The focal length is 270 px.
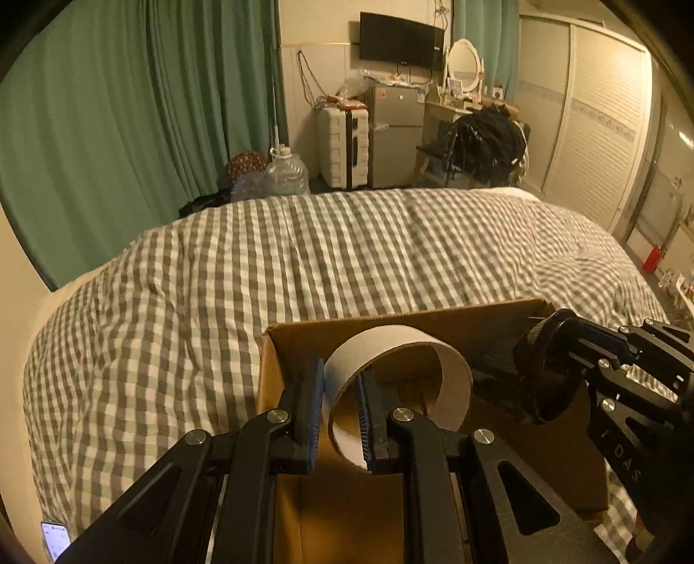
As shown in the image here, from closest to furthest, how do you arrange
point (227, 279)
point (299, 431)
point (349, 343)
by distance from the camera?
1. point (299, 431)
2. point (349, 343)
3. point (227, 279)

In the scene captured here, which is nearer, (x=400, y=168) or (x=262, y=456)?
(x=262, y=456)

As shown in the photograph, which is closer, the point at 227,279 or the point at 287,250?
the point at 227,279

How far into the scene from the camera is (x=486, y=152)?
100.9 centimetres

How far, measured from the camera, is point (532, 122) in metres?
1.657

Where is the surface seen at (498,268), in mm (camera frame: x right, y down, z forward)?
(227, -41, 323)

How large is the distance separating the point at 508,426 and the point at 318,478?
17.9 centimetres

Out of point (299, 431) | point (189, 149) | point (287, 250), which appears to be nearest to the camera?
point (299, 431)

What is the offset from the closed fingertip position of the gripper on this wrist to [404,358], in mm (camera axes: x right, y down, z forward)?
(53, 12, 64)

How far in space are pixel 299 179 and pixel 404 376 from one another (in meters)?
1.451

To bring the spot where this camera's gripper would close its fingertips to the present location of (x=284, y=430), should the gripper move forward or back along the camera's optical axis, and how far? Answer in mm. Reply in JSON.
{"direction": "back", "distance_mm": 59}

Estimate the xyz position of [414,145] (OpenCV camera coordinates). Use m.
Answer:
(0.576, -1.116, 1.685)

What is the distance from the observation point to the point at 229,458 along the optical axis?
2.38 inches

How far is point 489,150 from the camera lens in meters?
0.995

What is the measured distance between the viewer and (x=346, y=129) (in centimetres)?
145.9

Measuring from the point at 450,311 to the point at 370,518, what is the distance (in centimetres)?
17.2

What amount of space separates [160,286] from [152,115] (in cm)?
191.0

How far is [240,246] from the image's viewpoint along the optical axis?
0.301 m

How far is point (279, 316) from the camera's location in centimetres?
26.9

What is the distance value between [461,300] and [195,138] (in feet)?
7.025

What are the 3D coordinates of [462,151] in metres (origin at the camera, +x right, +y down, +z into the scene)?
(0.641, -0.739, 1.094)

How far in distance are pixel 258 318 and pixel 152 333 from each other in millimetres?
105

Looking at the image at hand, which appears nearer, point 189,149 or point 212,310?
point 212,310

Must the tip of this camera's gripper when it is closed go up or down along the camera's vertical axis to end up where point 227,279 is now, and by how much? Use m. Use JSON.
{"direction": "up", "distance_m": 0.053}

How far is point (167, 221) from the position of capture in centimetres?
142.7

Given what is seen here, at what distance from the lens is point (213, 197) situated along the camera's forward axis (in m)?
1.869

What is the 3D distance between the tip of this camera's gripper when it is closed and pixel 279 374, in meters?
0.058
